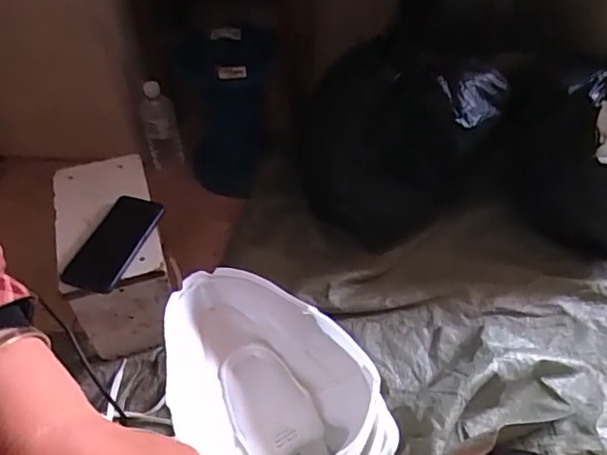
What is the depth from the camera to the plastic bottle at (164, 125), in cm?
111.4
